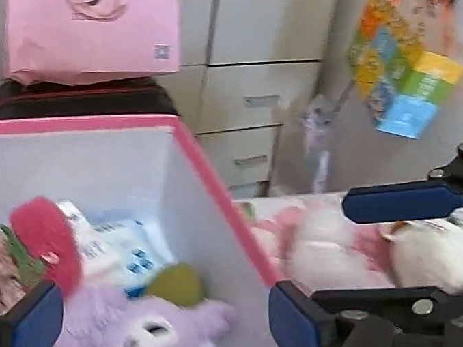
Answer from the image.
Input: What distance separates the pink furry plush at <38, 223> from the camera, in centimetres? Round it. Don't use digits.
Output: Thirty centimetres.
Input: How much length does the pink furry plush at <38, 223> have, in centimetres? Round it. Don't use digits.
Output: Six centimetres.
Input: the depth at the black suitcase at <118, 97>, in centimetres? Round it. Don't use digits.
Output: Ninety-four centimetres.
